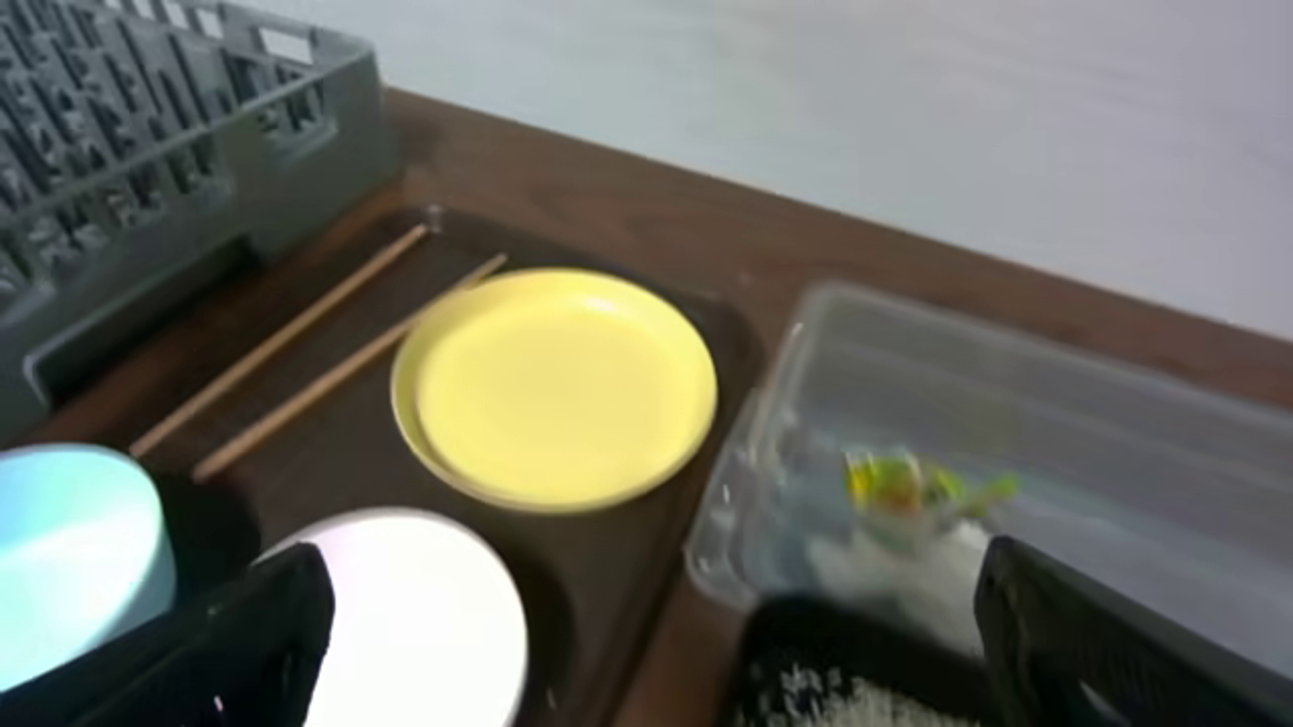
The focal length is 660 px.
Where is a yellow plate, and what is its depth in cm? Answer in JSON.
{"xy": [554, 384], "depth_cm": 39.7}
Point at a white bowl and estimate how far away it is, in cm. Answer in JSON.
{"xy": [425, 663], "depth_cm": 27.6}
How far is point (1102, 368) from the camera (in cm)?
30.5
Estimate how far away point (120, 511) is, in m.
0.294
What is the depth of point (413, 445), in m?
0.336
